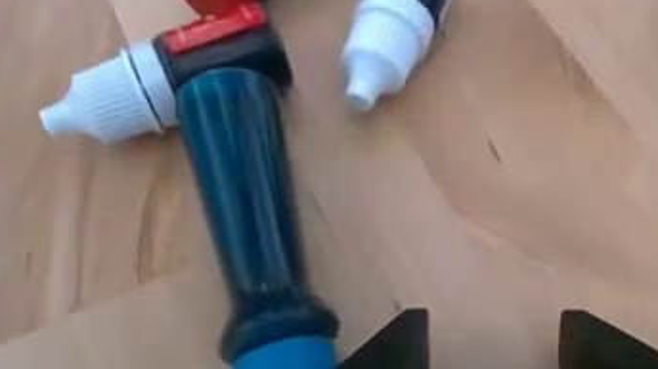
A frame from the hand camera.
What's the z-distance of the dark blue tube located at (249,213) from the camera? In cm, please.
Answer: 10.4 centimetres
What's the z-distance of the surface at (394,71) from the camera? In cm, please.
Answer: 12.5 centimetres
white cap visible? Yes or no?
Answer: yes
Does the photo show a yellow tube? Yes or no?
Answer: no
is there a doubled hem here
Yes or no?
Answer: no
